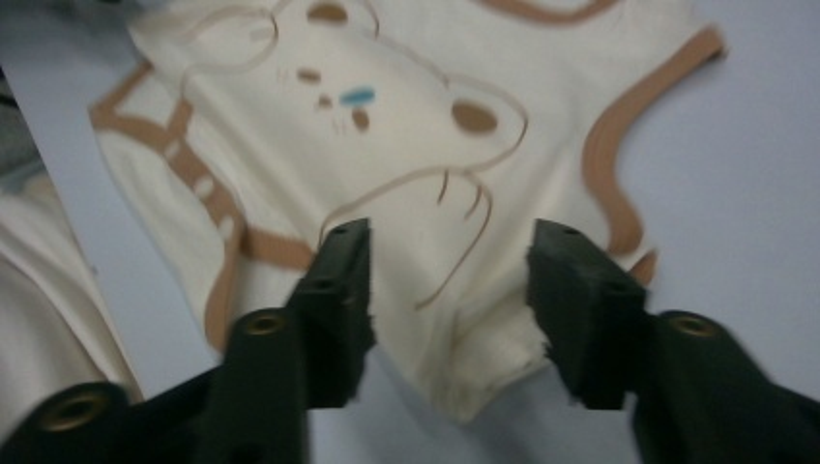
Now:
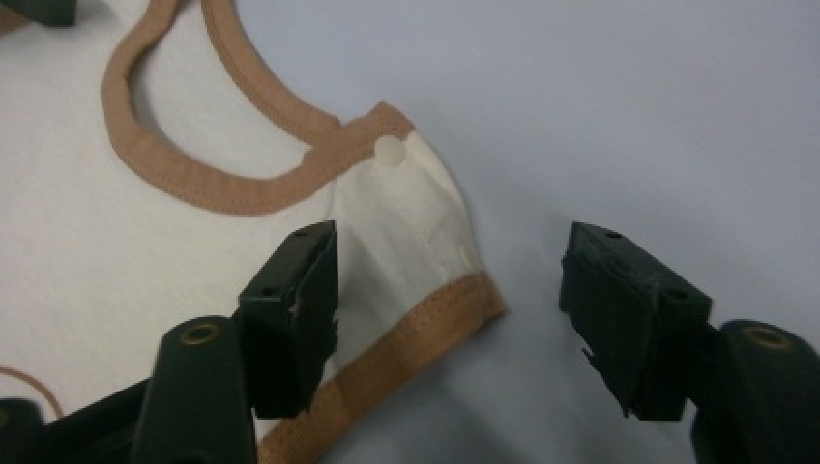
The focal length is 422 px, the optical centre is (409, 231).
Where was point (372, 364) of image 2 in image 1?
[666, 73]
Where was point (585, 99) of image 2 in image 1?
out of view
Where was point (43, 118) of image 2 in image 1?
out of view
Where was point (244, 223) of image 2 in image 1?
[568, 28]
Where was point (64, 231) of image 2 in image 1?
[463, 34]
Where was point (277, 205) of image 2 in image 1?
[584, 21]
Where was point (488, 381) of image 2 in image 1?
[730, 78]
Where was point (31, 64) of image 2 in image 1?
out of view
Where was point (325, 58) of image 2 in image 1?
out of view
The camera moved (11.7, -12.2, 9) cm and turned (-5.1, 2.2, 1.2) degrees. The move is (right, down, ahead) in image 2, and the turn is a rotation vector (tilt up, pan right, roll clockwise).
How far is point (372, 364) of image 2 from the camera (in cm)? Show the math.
In image 1: (666, 73)
Lens distortion: small
Corrected for the turn = (666, 73) rotated by (5.1, -2.2, -1.2) degrees = (650, 27)
Disparity in y = 27 - 364 = -337 px
Pixels from centre = 27 - 231 = -204 px
Depth = (focal length · move down - pixels from centre · move ahead) / disparity = (422 · (-12.2) - (-204) · 9) / (-337) = (-5148.4 - (-1836)) / (-337) = -3312.4 / (-337) = 9.8 cm
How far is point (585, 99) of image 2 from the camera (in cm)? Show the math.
In image 1: out of view, so can't triangulate
Estimated depth ≈ 13.0 cm
